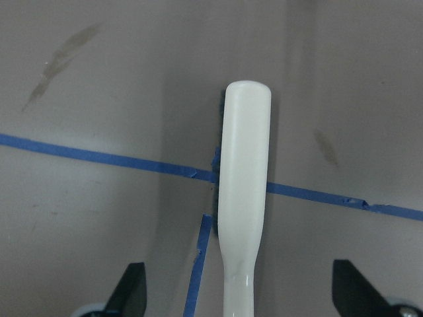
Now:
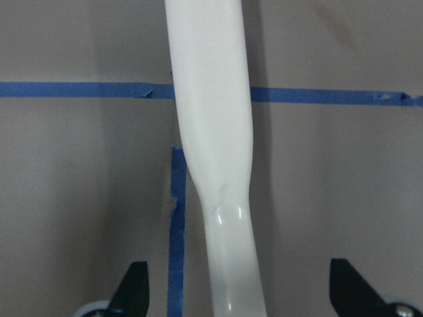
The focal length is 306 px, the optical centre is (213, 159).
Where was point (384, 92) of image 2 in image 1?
[352, 198]
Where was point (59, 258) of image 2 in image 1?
[113, 279]
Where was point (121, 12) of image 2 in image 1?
[184, 116]
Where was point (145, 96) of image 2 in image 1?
[191, 177]
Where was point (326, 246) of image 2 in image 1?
[296, 297]
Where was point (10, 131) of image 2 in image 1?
[94, 186]
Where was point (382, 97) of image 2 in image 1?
[350, 201]
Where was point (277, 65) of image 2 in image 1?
[283, 168]
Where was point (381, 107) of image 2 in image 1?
[348, 208]
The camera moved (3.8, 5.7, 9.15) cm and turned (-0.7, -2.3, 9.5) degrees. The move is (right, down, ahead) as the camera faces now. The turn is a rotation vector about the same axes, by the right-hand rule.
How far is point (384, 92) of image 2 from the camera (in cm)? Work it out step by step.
In image 1: (352, 198)
Lens distortion: small
Without the rotation = (352, 198) rotated by (0.7, 2.3, -9.5) degrees = (371, 170)
Shift in y = 170 - 92 = 78 px
Pixels from centre = 170 - 159 = 11 px
Depth = (focal length * move down - pixels from centre * move ahead) / shift = (306 * 5.7 - 11 * 9.15) / 78 = (1744.2 - 100.65) / 78 = 1643.55 / 78 = 21.1 cm
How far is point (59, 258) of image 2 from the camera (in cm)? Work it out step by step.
In image 1: (113, 279)
Lens distortion: small
Without the rotation = (113, 279) rotated by (0.7, 2.3, -9.5) degrees = (147, 287)
Shift in x = 147 - 59 = 88 px
Pixels from centre = 147 - 213 = -66 px
Depth = (focal length * move right - pixels from centre * move ahead) / shift = (306 * 3.8 - (-66) * 9.15) / 88 = (1162.8 - (-603.9)) / 88 = 1766.7 / 88 = 20.1 cm
